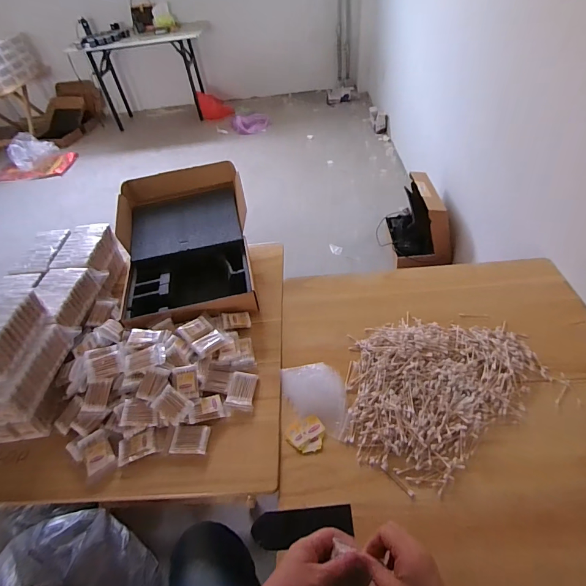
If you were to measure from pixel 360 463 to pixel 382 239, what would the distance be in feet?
5.075

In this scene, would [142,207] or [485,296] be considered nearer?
[485,296]

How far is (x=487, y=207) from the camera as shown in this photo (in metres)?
1.531

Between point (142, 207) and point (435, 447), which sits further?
point (142, 207)

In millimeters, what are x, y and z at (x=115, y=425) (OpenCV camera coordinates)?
(-389, 291, 789)

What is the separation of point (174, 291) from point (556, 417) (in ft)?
3.405

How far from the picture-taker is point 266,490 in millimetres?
759

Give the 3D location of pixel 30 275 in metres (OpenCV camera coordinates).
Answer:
(-0.727, -0.048, 1.000)

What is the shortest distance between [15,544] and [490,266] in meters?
1.527

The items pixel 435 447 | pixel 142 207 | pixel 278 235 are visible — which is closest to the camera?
pixel 435 447

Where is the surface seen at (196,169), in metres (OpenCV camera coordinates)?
(-0.341, -0.435, 1.270)

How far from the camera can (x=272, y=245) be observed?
123.7cm

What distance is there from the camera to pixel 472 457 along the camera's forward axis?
2.369 ft

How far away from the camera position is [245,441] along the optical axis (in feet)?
2.559

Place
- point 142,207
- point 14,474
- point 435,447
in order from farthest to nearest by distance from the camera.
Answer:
point 142,207, point 14,474, point 435,447

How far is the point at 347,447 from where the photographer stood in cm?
74.1

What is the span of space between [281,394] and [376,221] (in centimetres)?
165.6

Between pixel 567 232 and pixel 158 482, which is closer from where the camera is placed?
pixel 158 482

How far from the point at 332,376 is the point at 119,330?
0.556 metres

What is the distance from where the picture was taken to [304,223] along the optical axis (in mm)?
2261

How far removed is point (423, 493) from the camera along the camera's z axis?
674 millimetres

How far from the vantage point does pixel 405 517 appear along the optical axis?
0.654m

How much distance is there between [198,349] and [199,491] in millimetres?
301
